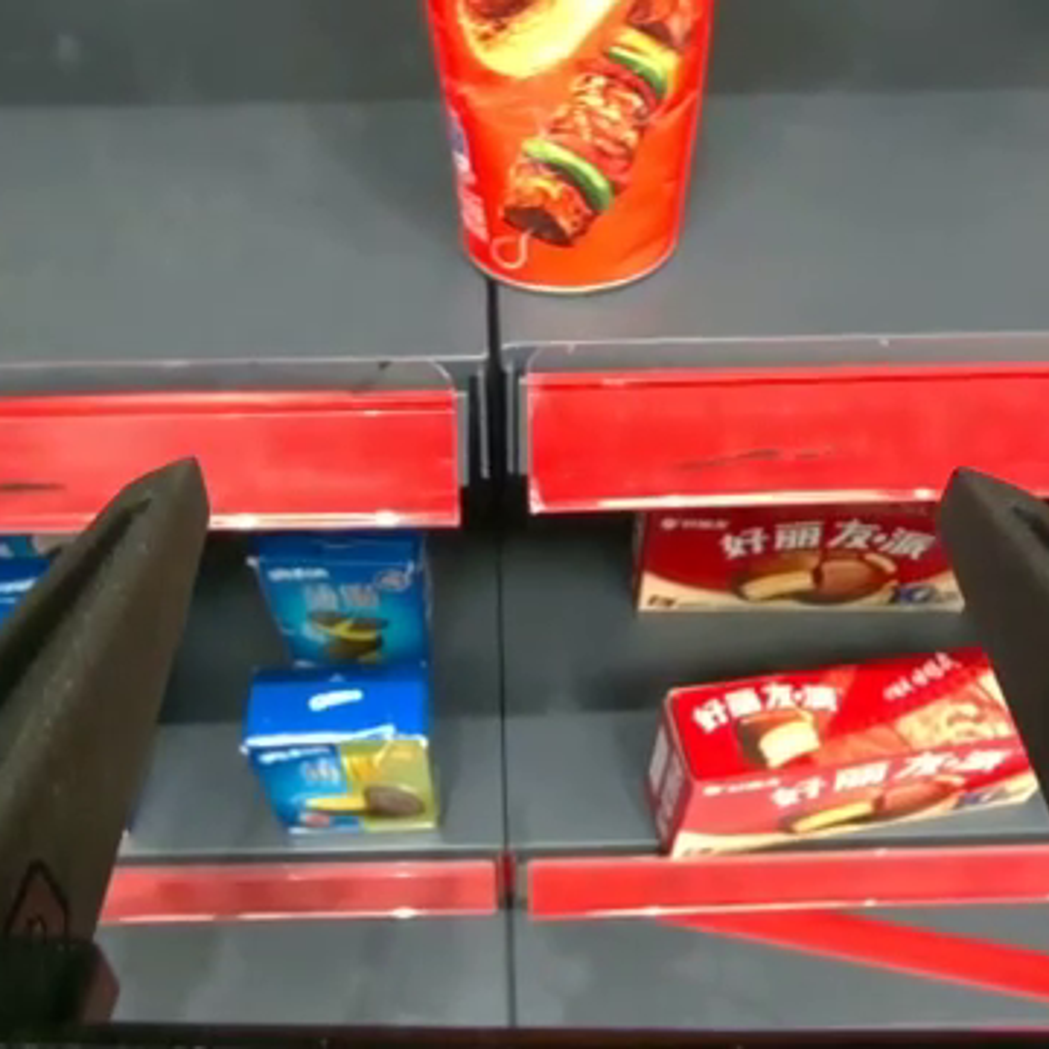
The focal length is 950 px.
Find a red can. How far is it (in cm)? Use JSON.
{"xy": [569, 74], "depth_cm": 25.0}
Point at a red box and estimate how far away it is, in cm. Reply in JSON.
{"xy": [823, 753], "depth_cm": 52.7}
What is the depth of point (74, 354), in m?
0.276
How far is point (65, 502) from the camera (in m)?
0.284
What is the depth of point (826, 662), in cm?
68.1
